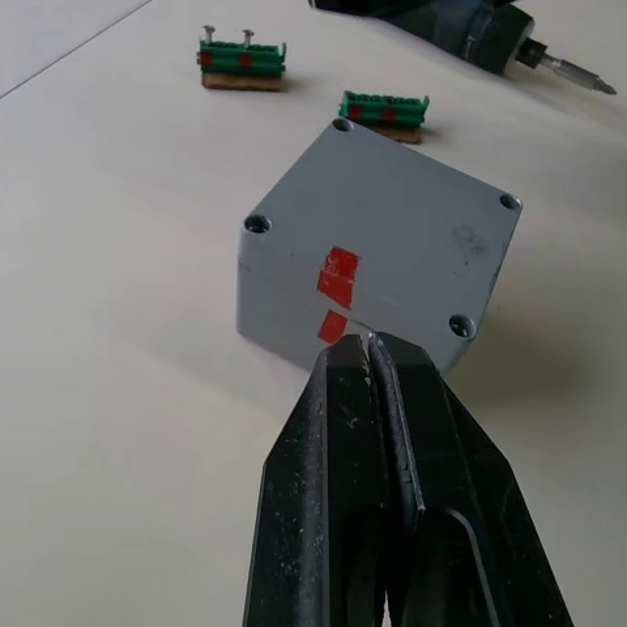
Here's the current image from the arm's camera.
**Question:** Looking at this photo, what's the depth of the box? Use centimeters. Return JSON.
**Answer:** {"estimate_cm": 16.5}

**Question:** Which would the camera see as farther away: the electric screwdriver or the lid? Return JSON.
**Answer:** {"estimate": "electric screwdriver"}

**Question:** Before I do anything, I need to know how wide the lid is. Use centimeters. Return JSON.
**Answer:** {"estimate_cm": 7.8}

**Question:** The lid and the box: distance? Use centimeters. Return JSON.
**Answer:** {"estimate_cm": 4.0}

